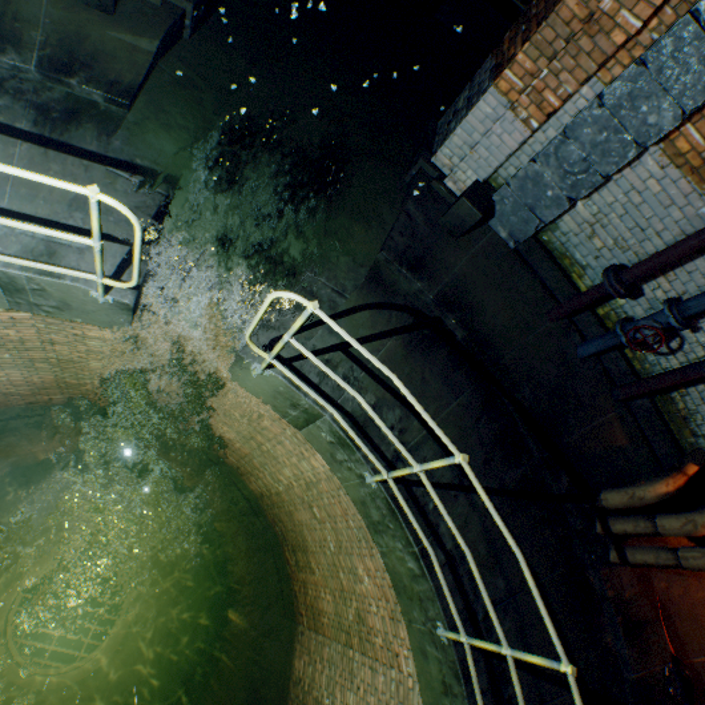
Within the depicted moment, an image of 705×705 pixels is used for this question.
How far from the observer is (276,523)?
7942mm

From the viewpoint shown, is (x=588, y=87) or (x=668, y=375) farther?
(x=668, y=375)

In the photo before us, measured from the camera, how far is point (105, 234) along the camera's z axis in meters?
3.59

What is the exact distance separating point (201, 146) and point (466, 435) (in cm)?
423

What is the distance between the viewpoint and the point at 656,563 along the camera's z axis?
4322 millimetres

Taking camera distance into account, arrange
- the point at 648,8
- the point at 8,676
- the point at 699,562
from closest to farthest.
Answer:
the point at 648,8
the point at 699,562
the point at 8,676

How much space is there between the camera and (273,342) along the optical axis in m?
3.99

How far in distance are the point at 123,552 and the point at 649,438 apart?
1301 cm

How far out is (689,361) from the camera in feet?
15.7

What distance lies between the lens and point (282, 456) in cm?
613

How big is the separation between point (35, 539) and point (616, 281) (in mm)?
14204

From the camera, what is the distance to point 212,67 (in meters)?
4.93

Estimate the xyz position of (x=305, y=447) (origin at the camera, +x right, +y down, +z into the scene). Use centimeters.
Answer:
(-61, 122, 543)

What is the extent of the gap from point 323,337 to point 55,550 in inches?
466

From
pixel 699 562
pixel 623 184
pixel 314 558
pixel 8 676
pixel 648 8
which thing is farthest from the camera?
pixel 8 676

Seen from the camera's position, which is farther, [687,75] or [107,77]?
[107,77]

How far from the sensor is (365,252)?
491 cm

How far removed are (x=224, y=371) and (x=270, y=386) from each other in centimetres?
129

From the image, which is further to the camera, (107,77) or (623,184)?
(623,184)

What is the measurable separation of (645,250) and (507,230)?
4.78 ft

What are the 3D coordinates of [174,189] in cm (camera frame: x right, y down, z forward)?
(-174, -159, 413)

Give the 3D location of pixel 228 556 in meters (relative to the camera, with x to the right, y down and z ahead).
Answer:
(-3.57, 5.84, 12.07)

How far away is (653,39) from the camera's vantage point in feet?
12.2
